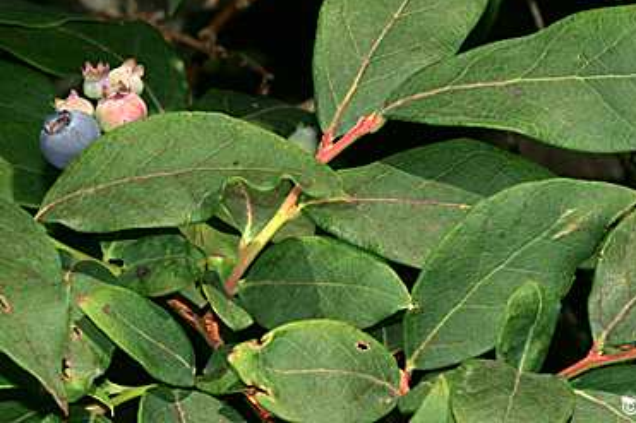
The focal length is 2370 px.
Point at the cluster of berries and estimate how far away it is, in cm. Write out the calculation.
Pixel: (90, 117)
Edge pixels: (43, 154), (141, 67)
Apparent span = sqrt((141 - 43)^2 + (154 - 67)^2) = 131 px
Real span ≈ 1.7 cm
Distance from the camera = focal length * real span / apparent span = 2370 * 1.7 / 131 = 30.8 cm
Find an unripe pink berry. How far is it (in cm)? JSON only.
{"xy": [120, 110], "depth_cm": 31.5}
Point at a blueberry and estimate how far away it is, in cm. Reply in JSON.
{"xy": [67, 136], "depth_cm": 30.6}
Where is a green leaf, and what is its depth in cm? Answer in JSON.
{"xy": [599, 81], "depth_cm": 29.3}
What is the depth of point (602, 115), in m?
0.291
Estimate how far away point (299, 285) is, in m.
0.293
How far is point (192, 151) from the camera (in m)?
0.289
